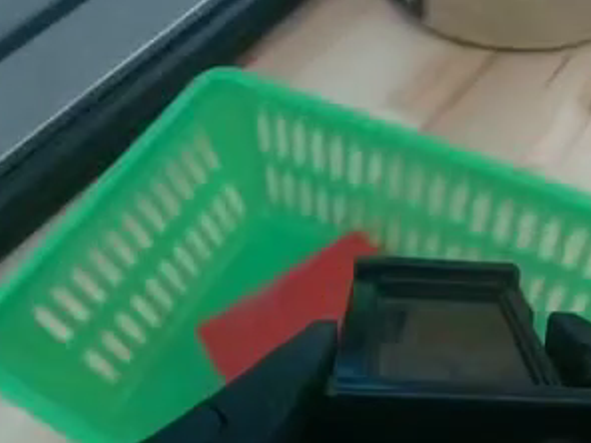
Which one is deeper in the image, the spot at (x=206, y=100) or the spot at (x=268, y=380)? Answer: the spot at (x=206, y=100)
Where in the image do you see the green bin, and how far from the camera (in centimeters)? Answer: (x=546, y=224), 17 centimetres
